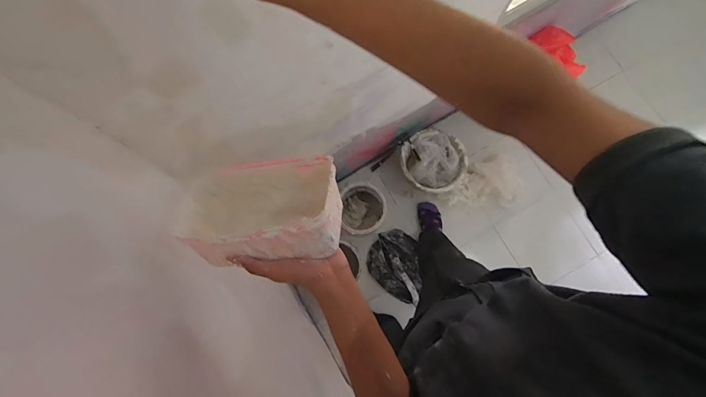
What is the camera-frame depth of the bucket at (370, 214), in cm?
143.2
